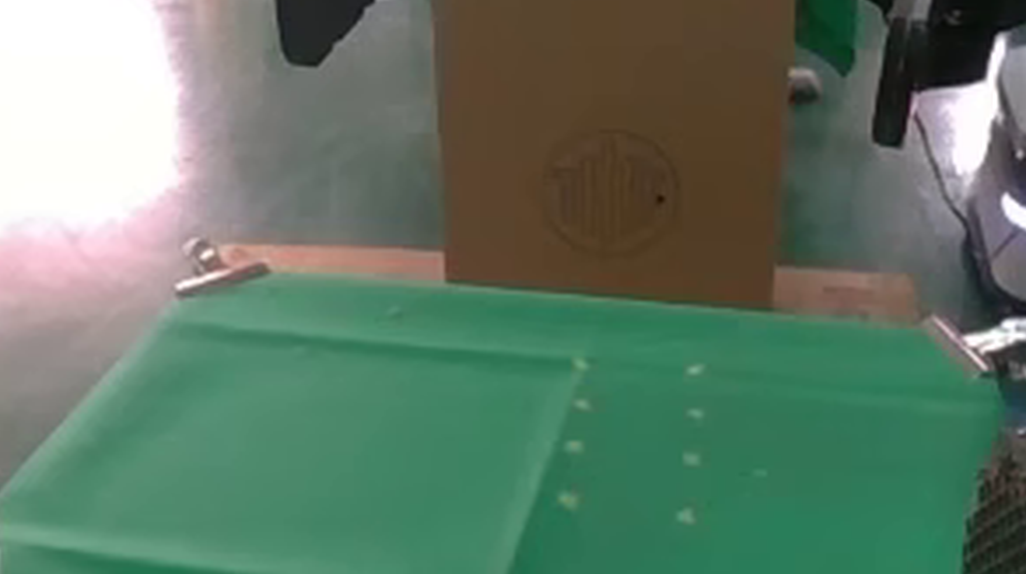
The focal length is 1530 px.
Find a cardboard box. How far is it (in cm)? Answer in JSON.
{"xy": [618, 54], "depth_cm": 165.9}
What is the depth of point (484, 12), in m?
1.646
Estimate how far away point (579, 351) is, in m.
1.056
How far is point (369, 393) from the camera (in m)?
1.017
